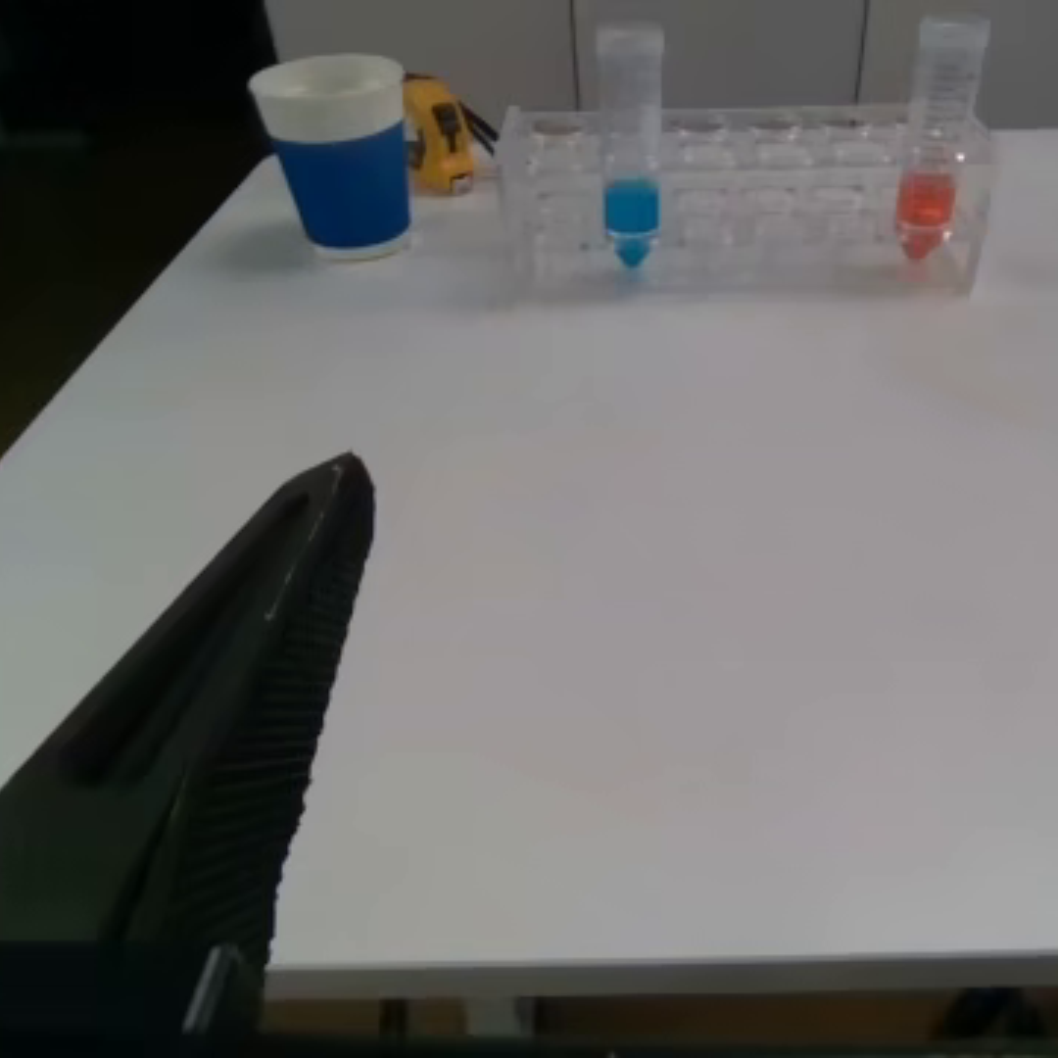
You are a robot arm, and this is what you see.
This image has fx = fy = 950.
Input: Measure the blue-and-white paper cup for me, longest side. In metres, please. Roughly is fine.
Output: 0.11 metres
Input: Check whether the blue-and-white paper cup measures more than 0.03 metres from side to side. True or false?
Output: true
Input: Can you tell how far the blue-and-white paper cup is from the camera, in metres? Roughly is fine.
Output: 0.47 metres
